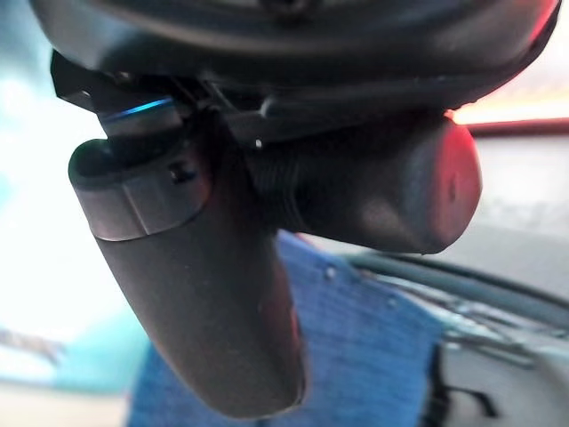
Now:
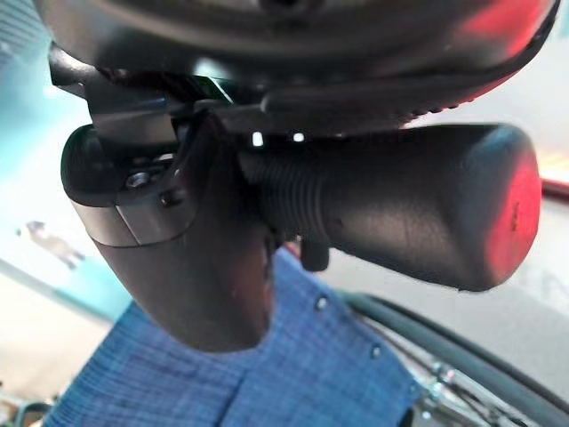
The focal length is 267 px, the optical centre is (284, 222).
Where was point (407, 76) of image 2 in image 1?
on the gripper
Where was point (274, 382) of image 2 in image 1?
hidden
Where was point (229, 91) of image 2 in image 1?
on the gripper
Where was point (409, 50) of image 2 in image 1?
on the gripper
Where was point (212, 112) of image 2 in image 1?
on the gripper
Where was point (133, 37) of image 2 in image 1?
on the gripper
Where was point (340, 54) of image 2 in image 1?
on the gripper
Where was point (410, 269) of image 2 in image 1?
on the gripper
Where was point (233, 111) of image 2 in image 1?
on the gripper
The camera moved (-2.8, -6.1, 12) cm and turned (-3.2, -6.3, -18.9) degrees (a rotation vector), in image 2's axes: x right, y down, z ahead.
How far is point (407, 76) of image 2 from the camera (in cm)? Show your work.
Same point in image 1: it moves with the camera, so can't triangulate
Depth ≈ 5.2 cm
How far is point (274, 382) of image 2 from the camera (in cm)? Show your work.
Same point in image 1: hidden, so can't triangulate
Depth ≈ 19.1 cm
